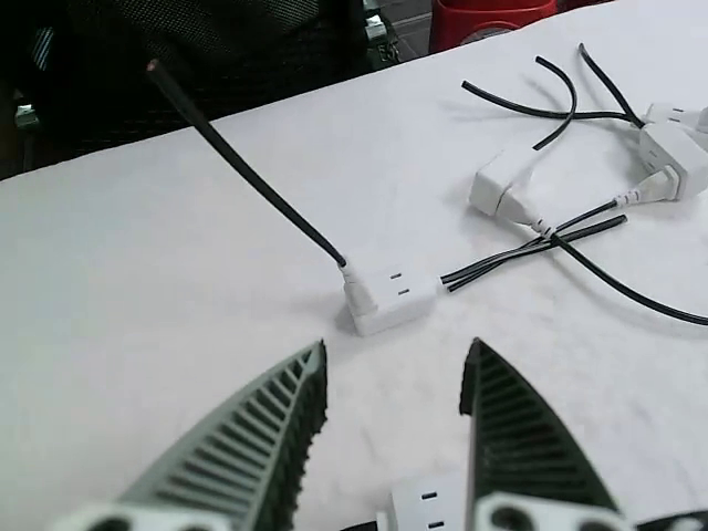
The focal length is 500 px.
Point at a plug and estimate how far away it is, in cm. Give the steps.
Location: (387, 298)
Endpoints: (346, 297), (435, 297)
Span in pixels = 435 - 346 = 89 px
Actual span ≈ 5.3 cm
Distance from the camera = focal length × actual span / span in pixels = 500 × 5.3 / 89 = 29.8 cm
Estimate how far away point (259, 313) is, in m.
0.314
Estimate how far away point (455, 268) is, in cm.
31.8
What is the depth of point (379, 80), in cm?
44.3
